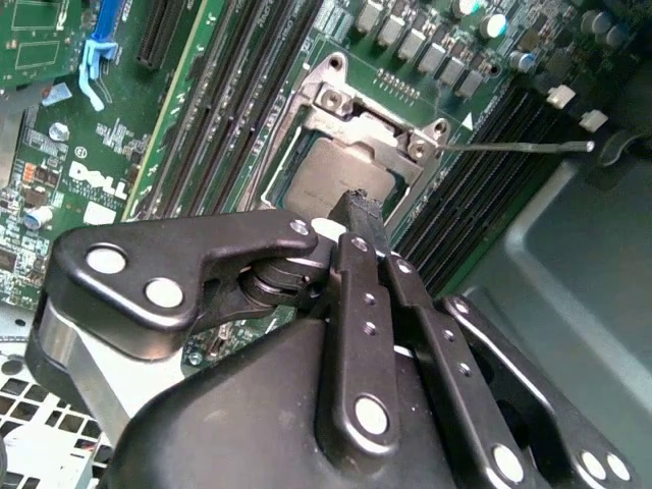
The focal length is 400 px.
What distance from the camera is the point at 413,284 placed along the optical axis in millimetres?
121

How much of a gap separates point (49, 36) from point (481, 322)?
15.7cm

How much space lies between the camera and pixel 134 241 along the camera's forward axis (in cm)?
7.6

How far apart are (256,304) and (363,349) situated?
0.044 meters

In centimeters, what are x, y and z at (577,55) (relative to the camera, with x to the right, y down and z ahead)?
(10.9, -8.1, 17.3)

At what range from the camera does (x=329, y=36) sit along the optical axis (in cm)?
16.4

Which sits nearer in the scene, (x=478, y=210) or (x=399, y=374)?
(x=399, y=374)

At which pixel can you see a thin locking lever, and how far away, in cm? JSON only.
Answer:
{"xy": [509, 146], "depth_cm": 14.4}

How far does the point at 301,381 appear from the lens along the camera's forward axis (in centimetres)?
7.0

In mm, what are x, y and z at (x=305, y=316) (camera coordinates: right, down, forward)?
(-6, 21, 117)

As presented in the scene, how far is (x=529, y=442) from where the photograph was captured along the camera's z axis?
0.304 ft

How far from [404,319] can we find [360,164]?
0.096 metres

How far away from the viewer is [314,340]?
8.1 cm

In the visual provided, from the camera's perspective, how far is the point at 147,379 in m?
0.066

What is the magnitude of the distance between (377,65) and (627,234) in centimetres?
12.2

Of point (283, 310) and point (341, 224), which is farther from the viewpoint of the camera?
point (283, 310)

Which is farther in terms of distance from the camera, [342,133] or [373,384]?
[342,133]

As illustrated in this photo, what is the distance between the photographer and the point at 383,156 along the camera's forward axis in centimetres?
18.2
